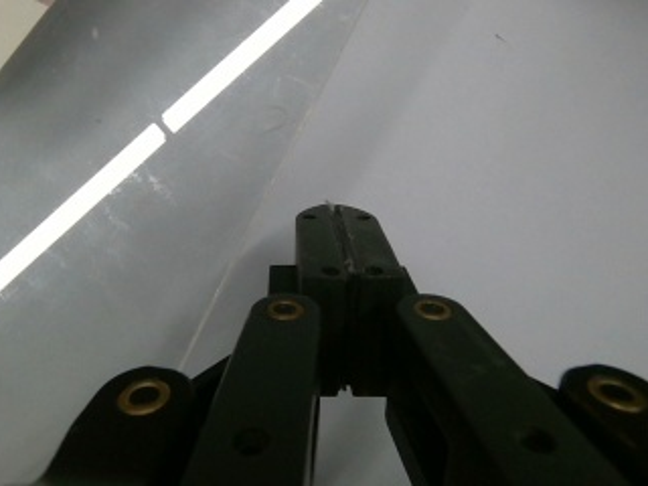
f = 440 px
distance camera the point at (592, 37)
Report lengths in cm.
19.4 cm

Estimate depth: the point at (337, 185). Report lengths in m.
0.133 m

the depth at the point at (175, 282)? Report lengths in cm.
11.0 cm

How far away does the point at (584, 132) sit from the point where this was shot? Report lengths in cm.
16.8 cm

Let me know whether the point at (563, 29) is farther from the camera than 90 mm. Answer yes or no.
yes

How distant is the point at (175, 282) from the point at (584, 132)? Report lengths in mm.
155 mm

